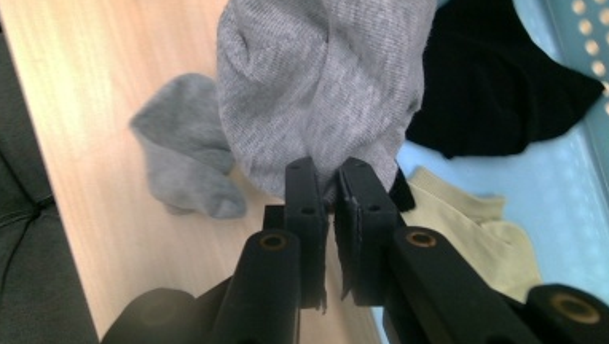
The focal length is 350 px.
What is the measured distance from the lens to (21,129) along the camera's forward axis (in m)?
0.341

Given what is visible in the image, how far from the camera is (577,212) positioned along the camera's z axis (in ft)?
0.864

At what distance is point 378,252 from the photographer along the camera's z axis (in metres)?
0.079

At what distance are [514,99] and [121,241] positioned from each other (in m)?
0.312

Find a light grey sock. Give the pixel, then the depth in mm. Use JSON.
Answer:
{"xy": [324, 78], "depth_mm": 108}

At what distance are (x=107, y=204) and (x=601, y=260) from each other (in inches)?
14.80

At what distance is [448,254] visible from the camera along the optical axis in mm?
67

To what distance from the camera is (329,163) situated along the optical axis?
0.370 ft

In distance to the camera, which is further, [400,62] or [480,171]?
[480,171]

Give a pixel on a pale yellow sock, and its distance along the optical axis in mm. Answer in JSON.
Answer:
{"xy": [474, 231], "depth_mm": 253}

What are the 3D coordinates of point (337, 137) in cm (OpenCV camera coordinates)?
(1.0, -1.1, 10.9)

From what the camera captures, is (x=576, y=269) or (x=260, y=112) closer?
(x=260, y=112)

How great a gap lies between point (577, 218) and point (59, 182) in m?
0.394

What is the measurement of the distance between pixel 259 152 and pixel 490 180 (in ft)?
0.683

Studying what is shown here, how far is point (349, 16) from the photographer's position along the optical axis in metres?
0.094

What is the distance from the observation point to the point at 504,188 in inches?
10.35

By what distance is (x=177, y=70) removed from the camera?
0.263 m

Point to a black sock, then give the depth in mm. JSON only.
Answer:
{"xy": [490, 86], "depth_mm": 250}

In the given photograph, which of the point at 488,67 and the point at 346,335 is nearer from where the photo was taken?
the point at 488,67

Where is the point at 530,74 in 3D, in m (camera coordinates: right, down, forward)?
(0.161, -0.070, 0.249)
